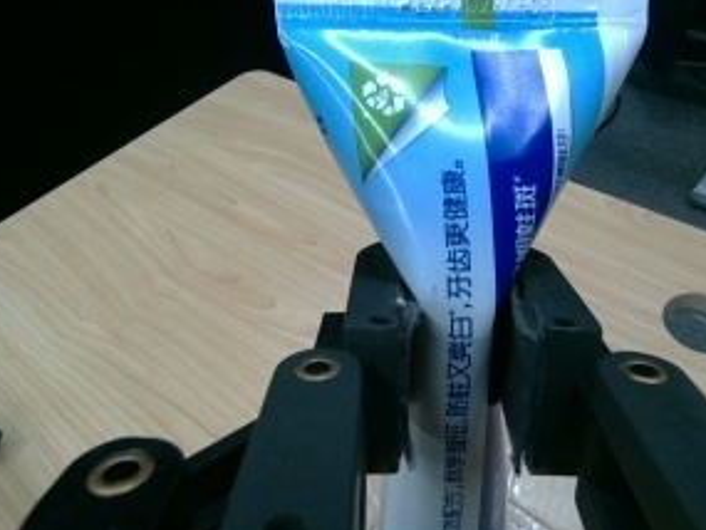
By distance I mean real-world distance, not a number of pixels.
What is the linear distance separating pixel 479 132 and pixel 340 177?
0.425m

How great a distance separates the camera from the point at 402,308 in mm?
83

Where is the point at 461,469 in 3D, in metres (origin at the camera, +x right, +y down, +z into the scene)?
(0.019, 0.035, 0.091)

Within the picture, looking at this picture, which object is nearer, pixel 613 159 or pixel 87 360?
pixel 87 360

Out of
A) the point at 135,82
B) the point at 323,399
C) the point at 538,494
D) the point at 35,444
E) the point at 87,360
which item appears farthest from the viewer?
the point at 135,82

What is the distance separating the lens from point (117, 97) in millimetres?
873

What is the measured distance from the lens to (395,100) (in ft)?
0.256

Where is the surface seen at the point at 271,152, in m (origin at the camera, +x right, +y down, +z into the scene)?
(-0.079, -0.111, 0.539)

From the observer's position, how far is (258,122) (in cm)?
57.9

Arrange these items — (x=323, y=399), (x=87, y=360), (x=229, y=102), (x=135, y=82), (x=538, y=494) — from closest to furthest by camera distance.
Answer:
(x=323, y=399), (x=538, y=494), (x=87, y=360), (x=229, y=102), (x=135, y=82)

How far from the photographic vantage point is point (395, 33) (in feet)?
0.255

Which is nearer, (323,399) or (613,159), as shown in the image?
(323,399)

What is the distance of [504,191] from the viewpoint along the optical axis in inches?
3.09

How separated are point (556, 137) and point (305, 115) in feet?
1.717

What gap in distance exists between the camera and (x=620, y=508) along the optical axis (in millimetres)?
66

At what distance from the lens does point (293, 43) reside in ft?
0.261

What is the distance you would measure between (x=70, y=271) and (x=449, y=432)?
0.455 metres

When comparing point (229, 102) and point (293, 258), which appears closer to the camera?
point (293, 258)

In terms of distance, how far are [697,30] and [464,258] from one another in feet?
6.900

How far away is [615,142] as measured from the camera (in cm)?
144.5

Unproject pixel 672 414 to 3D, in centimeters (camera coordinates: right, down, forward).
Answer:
(3.8, 1.8, 6.0)

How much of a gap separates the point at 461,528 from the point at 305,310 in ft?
1.010

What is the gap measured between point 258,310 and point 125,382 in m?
0.101
